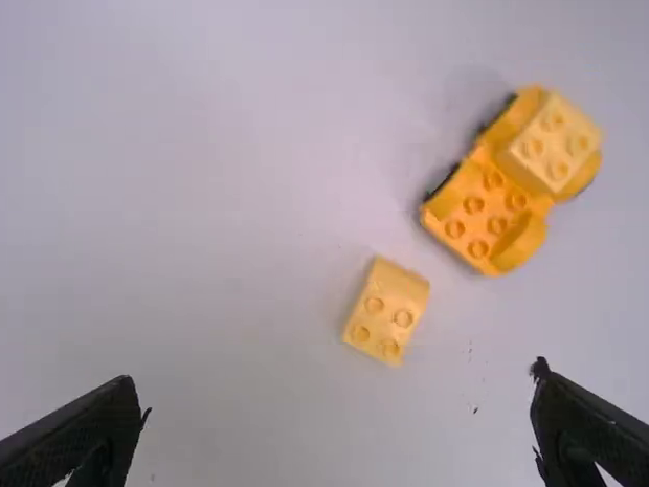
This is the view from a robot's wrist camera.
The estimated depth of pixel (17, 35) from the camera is 8.7 inches.
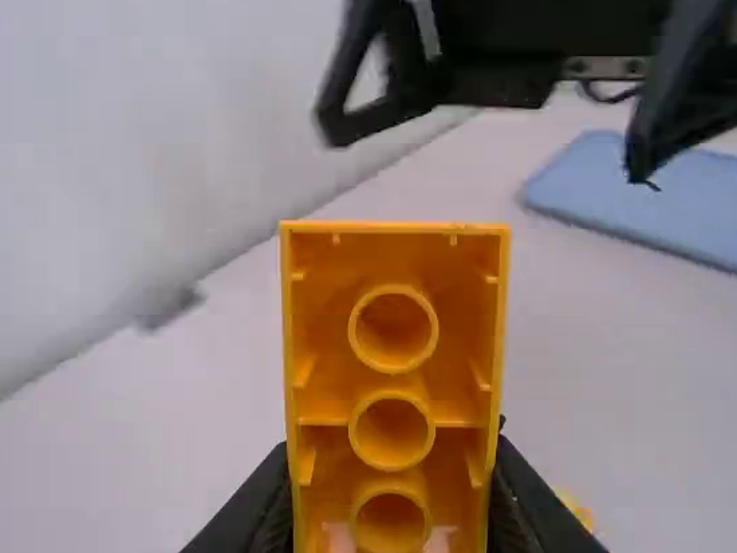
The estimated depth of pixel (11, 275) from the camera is 16.7 inches.
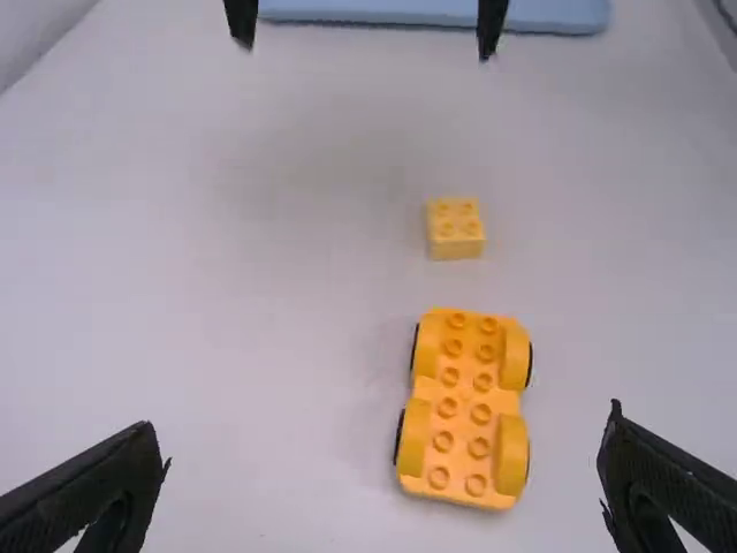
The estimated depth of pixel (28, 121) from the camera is 15.6 inches.
